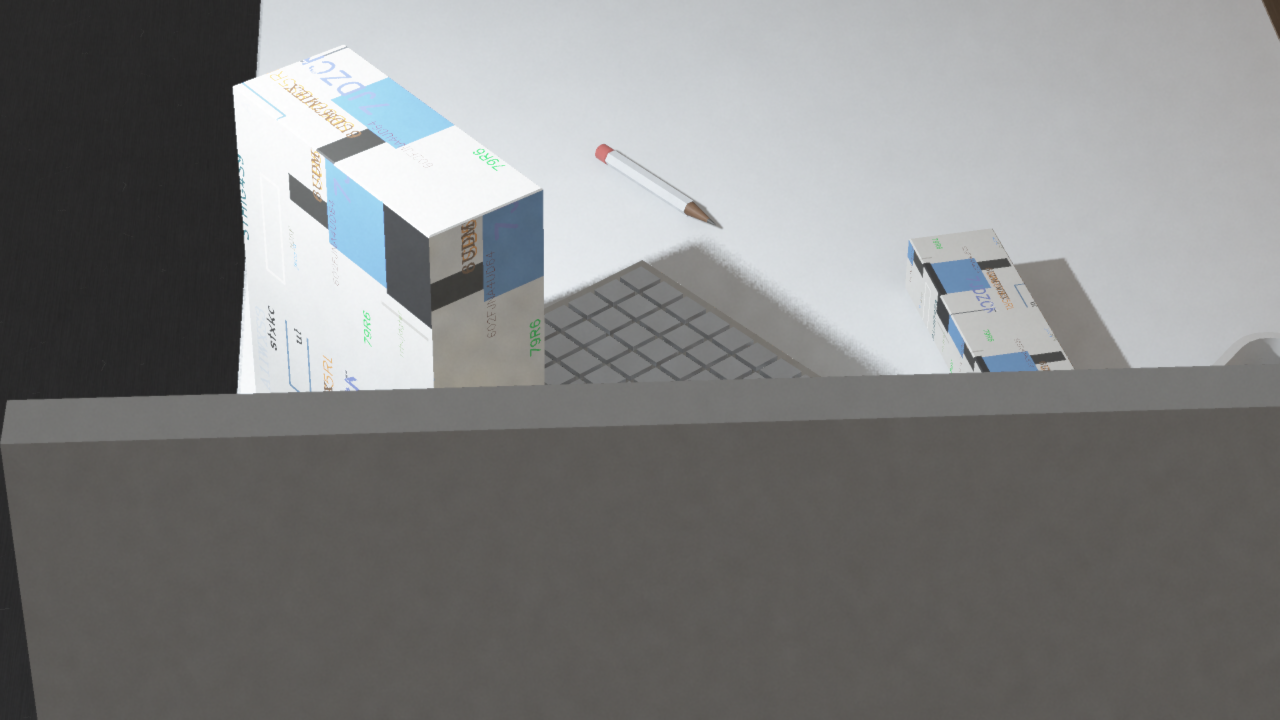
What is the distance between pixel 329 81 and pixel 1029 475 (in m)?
0.740

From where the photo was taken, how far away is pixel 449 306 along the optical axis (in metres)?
1.505

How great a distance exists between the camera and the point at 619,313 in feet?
5.753

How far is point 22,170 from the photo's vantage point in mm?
3481

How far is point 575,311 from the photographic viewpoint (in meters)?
1.759

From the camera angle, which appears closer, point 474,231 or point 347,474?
point 347,474

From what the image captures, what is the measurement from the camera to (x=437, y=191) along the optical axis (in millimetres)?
1503

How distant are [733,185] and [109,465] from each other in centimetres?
102.9

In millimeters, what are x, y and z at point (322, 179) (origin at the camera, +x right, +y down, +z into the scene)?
(-153, -87, 1537)

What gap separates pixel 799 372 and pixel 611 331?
10.8 centimetres

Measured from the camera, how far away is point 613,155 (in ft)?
6.218

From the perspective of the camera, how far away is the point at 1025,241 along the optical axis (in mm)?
1845

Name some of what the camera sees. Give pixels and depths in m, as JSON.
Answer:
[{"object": "pencil", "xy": [650, 183], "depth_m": 1.874}]

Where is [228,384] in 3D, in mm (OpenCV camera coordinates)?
(-410, 24, 3175)

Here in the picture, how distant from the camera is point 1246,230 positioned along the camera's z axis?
1857 mm

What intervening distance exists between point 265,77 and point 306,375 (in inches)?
6.19

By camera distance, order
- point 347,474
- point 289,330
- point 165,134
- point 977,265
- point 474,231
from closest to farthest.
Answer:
point 347,474 < point 474,231 < point 289,330 < point 977,265 < point 165,134

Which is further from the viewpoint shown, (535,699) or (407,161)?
(407,161)
